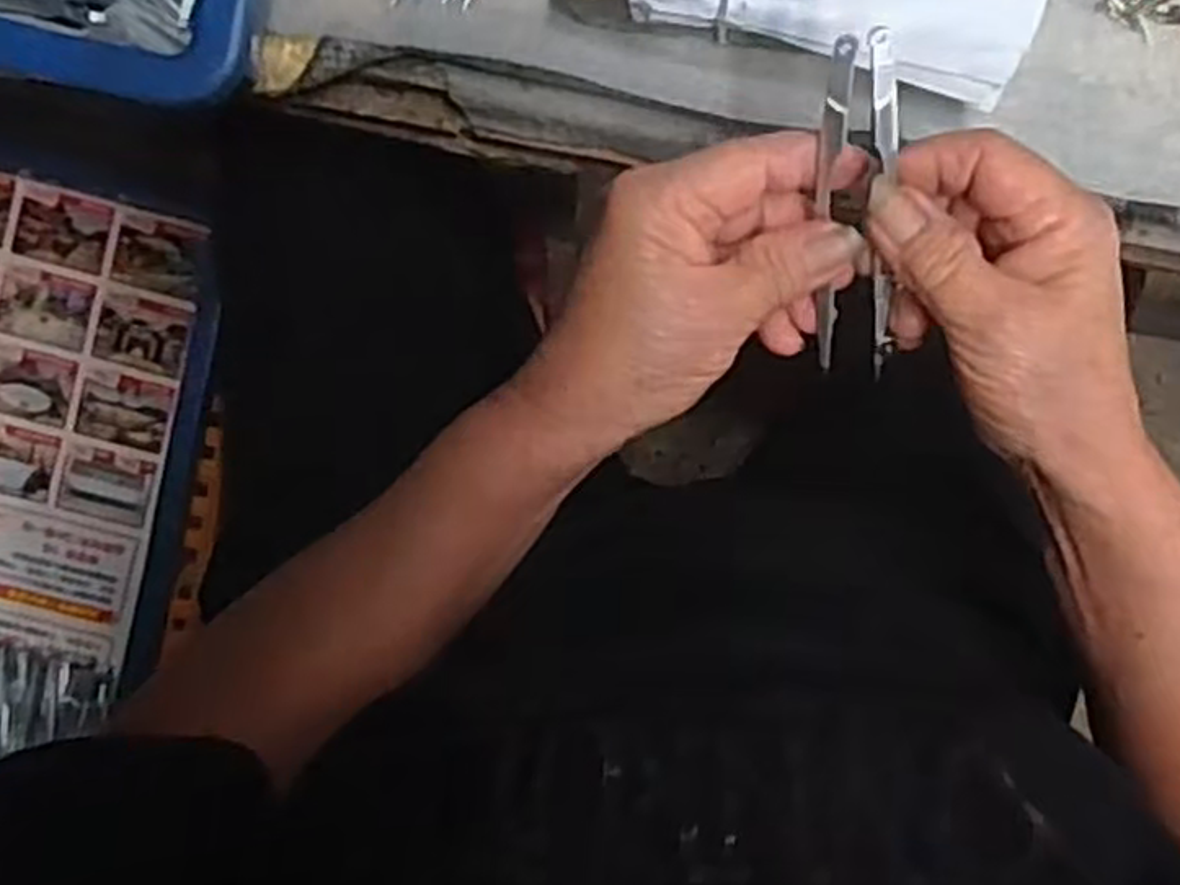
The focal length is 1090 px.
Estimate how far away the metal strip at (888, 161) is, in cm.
33.0
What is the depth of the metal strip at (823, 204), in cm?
33.2
